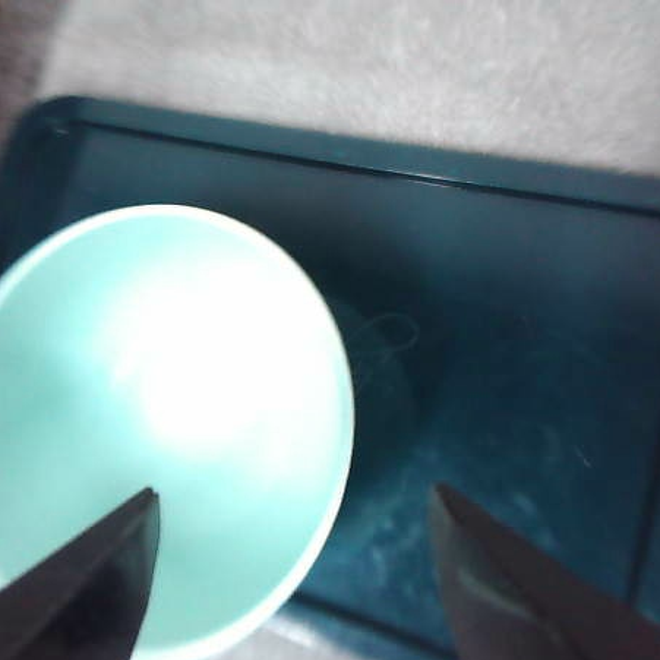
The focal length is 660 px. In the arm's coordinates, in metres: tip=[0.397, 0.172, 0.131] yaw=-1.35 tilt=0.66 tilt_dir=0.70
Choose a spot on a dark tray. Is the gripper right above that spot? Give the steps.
Dark tray: pixel (537, 315)
Spot straight below the gripper: (393, 500)
Gap right in the picture ≈ 0.047 m
Gap up in the picture ≈ 0.057 m
Picture right, in the arm's axes = (cos(yaw), sin(yaw)) = (cos(-1.35), sin(-1.35)) = (0.219, -0.976)
Picture up, in the arm's axes = (-sin(yaw), cos(yaw)) = (0.976, 0.219)
Move = gap right × picture right + gap up × picture up = 0.047 × (0.219, -0.976) + 0.057 × (0.976, 0.219) = (0.066, -0.033) m
Target = tip + move = (0.397, 0.172) + (0.066, -0.033) = (0.463, 0.139) m
Length of the move = √(0.066² + (-0.033)²) = 0.074 m
Lined up (within 0.02 m)? 0.074 ≥ 0.02, so no
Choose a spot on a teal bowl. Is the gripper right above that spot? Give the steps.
Teal bowl: pixel (157, 350)
Spot straight below the gripper: (393, 500)
Gap right in the picture ≈ -0.082 m
Gap up in the picture ≈ 0.051 m
Picture right, in the arm's axes = (cos(yaw), sin(yaw)) = (cos(-1.35), sin(-1.35)) = (0.219, -0.976)
Picture up, in the arm's axes = (-sin(yaw), cos(yaw)) = (0.976, 0.219)
Move = gap right × picture right + gap up × picture up = -0.082 × (0.219, -0.976) + 0.051 × (0.976, 0.219) = (0.032, 0.091) m
Target = tip + move = (0.397, 0.172) + (0.032, 0.091) = (0.429, 0.263) m
Length of the move = √(0.032² + 0.091²) = 0.096 m
Lined up (within 0.02 m)? 0.096 ≥ 0.02, so no
